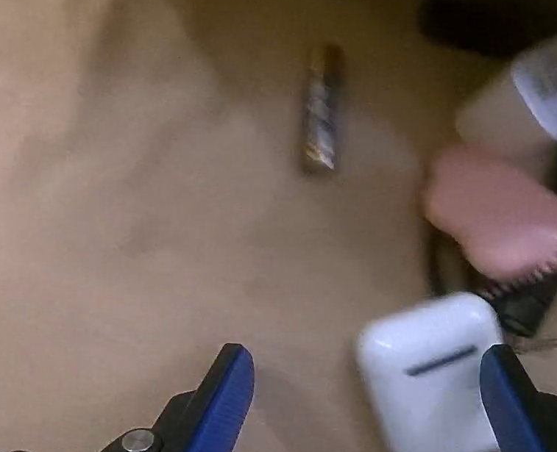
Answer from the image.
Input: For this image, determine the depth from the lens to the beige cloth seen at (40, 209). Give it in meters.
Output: I'd estimate 0.137 meters.
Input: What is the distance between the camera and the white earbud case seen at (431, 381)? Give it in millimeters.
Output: Looks like 117 millimeters.
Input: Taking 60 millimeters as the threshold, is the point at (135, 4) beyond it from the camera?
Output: yes
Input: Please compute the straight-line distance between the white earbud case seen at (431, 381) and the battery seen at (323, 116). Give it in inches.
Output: Somewhere around 3.4 inches.
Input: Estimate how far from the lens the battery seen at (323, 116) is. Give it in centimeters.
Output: The battery seen at (323, 116) sits about 13.8 centimeters away.
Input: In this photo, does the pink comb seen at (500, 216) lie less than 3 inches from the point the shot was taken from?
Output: no
